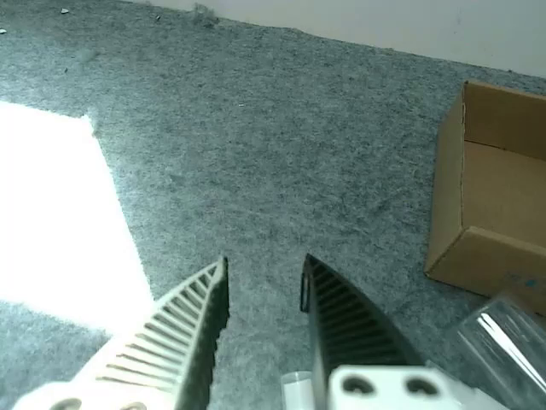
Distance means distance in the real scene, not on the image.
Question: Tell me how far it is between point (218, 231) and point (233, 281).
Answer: Around 1.5 inches.

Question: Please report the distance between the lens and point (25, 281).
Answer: That's 8.8 inches.

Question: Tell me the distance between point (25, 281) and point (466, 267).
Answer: Estimated: 9.9 inches.

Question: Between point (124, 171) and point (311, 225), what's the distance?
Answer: The distance is about 5.6 inches.

